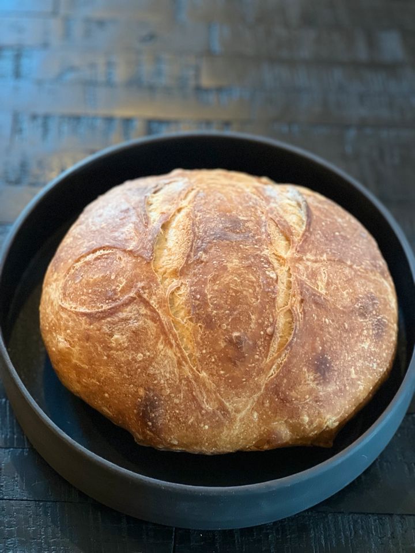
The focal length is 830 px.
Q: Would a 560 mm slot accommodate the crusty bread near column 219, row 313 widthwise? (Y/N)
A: Y
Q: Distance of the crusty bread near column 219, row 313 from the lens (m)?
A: Its depth is about 0.515 m.
